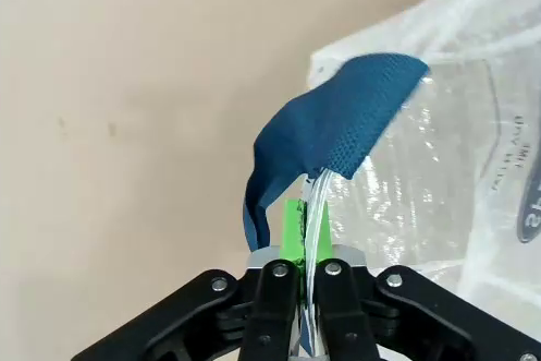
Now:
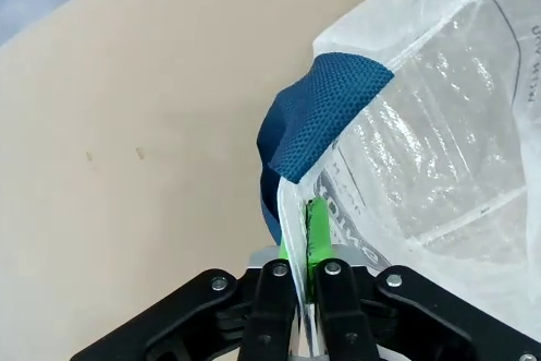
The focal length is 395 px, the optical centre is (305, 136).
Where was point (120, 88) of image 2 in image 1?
[106, 61]
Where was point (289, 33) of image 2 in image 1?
[282, 46]
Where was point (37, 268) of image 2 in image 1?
out of view
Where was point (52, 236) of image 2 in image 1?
[7, 192]
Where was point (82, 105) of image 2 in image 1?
[64, 69]
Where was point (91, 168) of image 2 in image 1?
[60, 134]
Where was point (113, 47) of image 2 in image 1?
[109, 18]
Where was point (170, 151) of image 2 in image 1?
[142, 134]
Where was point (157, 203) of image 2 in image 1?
[118, 183]
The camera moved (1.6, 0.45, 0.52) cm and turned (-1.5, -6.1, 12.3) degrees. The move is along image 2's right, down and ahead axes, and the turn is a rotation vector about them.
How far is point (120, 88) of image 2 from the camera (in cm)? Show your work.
Match in image 1: (106, 61)
Lens distortion: too large to triangulate
Depth by eye ~ 38.1 cm
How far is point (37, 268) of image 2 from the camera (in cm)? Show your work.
Match in image 1: out of view, so can't triangulate
Depth by eye ~ 36.1 cm
